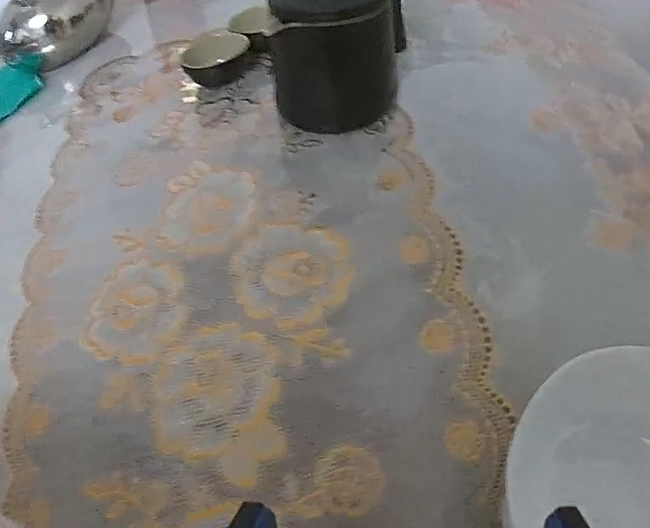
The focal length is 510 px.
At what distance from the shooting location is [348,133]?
37.2cm

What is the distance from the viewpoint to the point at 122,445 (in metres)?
0.251

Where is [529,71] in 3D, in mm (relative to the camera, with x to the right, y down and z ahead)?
(174, -183, 414)

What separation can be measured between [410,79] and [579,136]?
0.146m

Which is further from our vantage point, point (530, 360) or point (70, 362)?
point (70, 362)

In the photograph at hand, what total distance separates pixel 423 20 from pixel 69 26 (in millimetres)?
387

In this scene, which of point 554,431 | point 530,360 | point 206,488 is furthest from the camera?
point 530,360

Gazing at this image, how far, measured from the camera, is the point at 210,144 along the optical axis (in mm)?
383

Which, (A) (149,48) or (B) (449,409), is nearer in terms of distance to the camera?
(B) (449,409)

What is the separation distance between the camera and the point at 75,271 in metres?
0.327

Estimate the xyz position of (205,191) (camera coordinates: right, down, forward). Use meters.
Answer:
(-0.085, -0.053, 0.352)

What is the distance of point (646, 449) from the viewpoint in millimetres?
188

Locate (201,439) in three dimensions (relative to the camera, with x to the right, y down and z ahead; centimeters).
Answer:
(-6.7, 8.8, 24.9)

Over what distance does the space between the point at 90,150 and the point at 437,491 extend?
1.257ft

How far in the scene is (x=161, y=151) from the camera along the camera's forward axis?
1.268ft

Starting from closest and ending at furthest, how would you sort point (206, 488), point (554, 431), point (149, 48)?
1. point (554, 431)
2. point (206, 488)
3. point (149, 48)

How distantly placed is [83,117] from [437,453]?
0.430 m

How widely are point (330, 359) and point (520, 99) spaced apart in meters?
0.275

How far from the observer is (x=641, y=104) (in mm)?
387

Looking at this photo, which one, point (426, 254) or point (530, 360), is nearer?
point (530, 360)

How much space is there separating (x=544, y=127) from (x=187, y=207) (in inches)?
10.73

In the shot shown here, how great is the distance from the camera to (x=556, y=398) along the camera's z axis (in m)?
0.181

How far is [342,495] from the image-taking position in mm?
225
